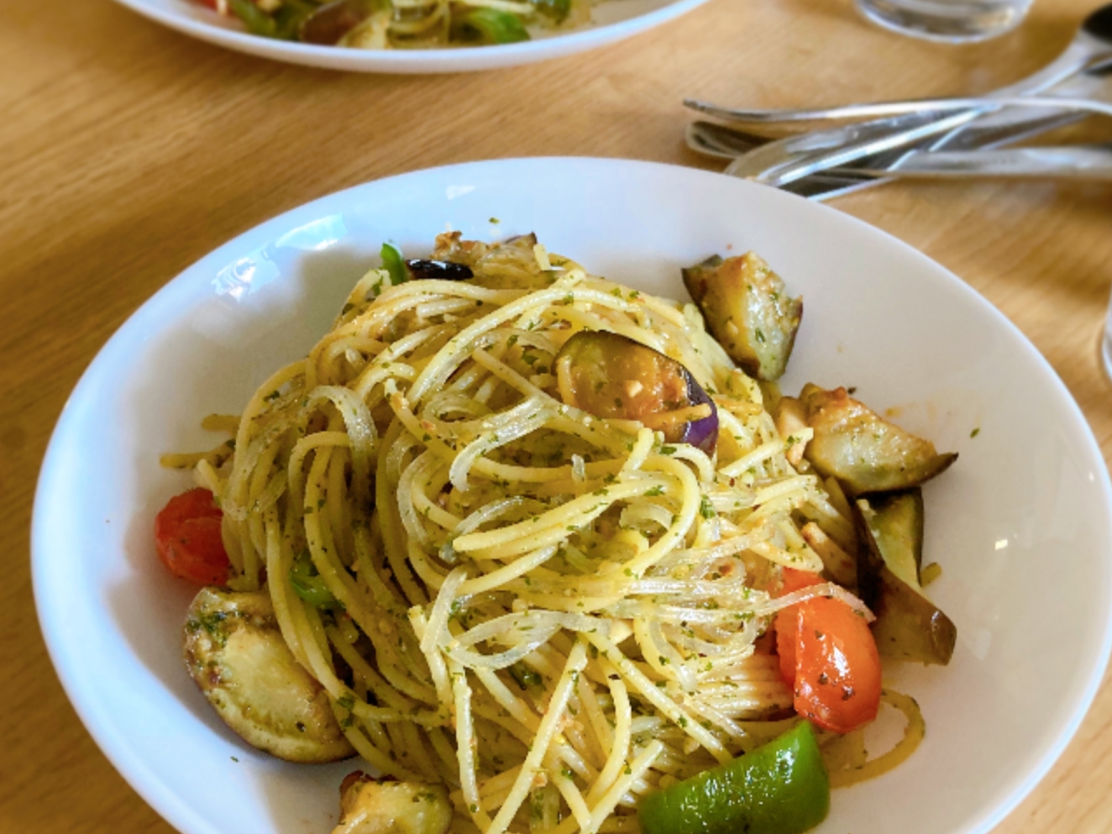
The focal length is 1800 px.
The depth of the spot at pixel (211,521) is 41.3 centimetres.
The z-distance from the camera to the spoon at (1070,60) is 58.3 centimetres.
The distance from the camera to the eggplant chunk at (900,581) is 40.1 centimetres.
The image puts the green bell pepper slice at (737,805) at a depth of 36.5 centimetres.
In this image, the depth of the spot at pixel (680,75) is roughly 59.8 centimetres.
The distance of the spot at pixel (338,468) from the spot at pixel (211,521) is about 3.1 centimetres.
